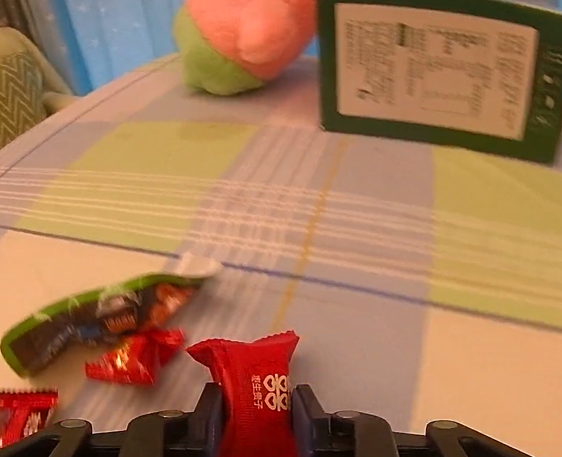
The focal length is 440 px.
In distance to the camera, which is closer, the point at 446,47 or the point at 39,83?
the point at 446,47

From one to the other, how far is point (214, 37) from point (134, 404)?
351mm

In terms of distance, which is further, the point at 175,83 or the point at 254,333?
the point at 175,83

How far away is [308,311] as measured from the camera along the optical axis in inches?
8.56

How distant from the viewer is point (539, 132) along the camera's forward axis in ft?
1.022

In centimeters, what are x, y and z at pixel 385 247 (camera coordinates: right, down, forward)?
(6.0, 1.0, 25.2)

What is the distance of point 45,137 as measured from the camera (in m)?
0.430

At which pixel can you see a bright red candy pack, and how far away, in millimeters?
(261, 406), 131 millimeters

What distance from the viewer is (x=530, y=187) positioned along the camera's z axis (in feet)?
0.975

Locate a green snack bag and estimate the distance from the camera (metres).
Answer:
(97, 321), 0.191 metres

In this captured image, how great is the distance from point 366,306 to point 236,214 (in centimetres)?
10.9

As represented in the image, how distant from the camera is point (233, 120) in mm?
405

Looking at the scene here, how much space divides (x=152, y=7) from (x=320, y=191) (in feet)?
2.903

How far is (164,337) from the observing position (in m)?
0.196

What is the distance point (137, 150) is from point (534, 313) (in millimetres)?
330

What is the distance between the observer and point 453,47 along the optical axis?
0.987ft

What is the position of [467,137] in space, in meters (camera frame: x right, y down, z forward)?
(0.150, -0.077, 0.336)

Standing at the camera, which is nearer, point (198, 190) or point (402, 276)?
point (402, 276)

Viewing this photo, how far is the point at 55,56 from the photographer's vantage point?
1193mm

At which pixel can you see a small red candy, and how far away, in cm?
(134,359), 17.4 cm
